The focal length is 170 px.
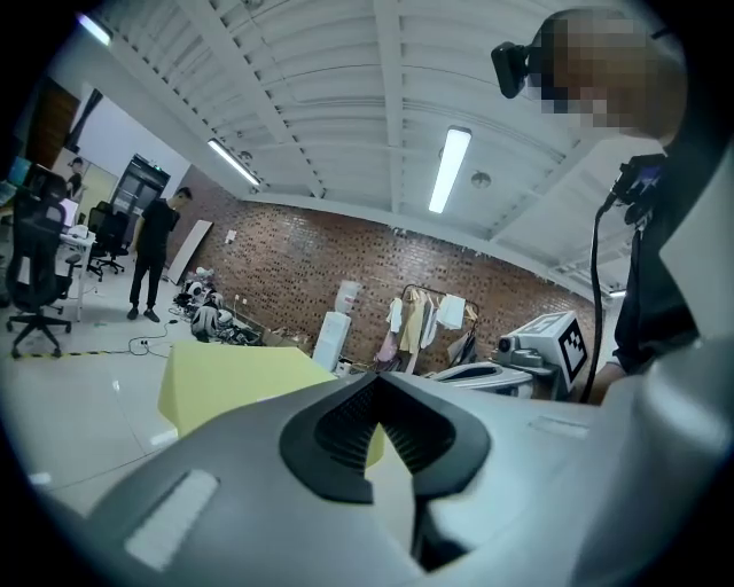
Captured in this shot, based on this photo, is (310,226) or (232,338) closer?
(232,338)

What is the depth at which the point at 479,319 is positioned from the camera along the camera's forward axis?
7.882 ft

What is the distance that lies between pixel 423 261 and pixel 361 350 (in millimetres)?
1671

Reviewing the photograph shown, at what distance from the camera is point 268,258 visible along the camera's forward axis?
2.978m

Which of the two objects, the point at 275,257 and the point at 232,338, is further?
the point at 275,257

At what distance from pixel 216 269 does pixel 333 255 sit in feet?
9.443

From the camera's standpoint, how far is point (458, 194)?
2.104 m

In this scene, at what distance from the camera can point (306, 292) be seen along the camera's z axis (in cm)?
278.1

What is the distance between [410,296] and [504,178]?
1857 mm

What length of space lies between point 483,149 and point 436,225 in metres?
1.431

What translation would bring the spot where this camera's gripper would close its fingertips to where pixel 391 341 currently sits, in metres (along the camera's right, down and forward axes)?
(0.239, 0.567, 1.950)

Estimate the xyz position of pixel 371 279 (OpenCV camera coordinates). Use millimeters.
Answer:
(-6, -177, 2695)

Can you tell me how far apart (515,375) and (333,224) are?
10.386 ft

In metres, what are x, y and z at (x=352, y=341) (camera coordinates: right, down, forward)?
(-0.288, 0.780, 2.591)

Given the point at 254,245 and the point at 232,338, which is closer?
the point at 232,338

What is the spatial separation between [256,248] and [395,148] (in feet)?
10.035

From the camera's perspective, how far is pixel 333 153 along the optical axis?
2073mm

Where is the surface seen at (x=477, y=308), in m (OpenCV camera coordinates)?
(1.401, 0.246, 2.073)

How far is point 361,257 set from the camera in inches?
108.86

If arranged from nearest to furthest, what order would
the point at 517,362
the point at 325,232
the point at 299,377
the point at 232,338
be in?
the point at 517,362 → the point at 299,377 → the point at 232,338 → the point at 325,232

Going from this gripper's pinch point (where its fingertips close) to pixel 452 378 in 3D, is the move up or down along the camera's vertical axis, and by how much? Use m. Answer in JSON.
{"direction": "down", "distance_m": 0.050}

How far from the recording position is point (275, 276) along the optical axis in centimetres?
289.7

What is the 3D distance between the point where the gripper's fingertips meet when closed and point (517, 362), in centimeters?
18.3

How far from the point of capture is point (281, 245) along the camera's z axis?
298.4cm

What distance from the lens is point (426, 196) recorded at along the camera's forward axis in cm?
247.3

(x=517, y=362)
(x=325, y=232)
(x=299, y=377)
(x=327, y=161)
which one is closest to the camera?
(x=517, y=362)

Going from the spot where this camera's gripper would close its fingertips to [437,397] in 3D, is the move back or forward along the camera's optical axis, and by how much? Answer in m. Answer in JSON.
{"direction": "back", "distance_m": 0.042}
